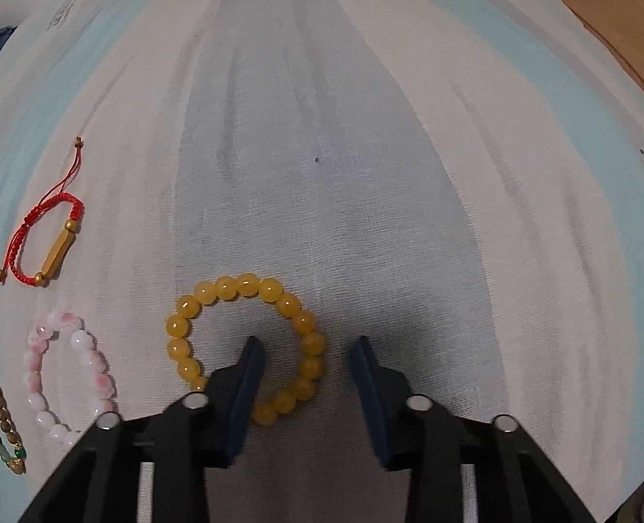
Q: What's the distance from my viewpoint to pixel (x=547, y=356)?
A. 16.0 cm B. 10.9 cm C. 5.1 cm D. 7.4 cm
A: B. 10.9 cm
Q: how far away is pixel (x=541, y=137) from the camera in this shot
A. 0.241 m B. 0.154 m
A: B. 0.154 m
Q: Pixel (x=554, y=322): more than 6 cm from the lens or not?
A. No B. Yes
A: B. Yes
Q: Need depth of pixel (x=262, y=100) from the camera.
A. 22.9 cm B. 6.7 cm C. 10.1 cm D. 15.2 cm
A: D. 15.2 cm
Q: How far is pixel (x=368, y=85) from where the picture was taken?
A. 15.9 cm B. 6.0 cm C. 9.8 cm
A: A. 15.9 cm
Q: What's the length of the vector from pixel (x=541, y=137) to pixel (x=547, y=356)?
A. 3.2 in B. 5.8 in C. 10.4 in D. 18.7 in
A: B. 5.8 in
